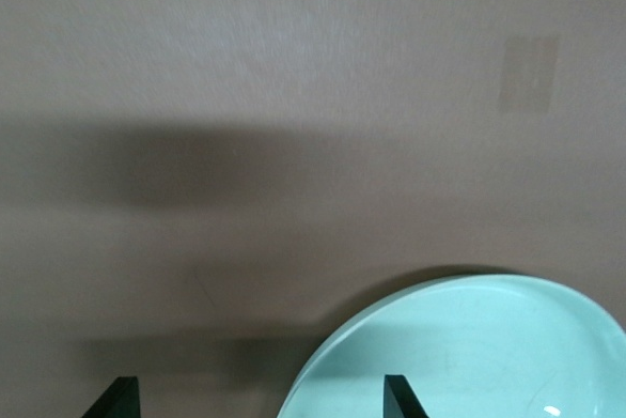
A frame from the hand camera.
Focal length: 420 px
To get the tool pointing straight at the plate at <476, 384>, which way do I go and by how much? [centimeters]
=> right: 10.3 cm; down: 1.7 cm
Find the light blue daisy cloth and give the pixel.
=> light blue daisy cloth not found
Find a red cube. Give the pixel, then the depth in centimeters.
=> no red cube in this image
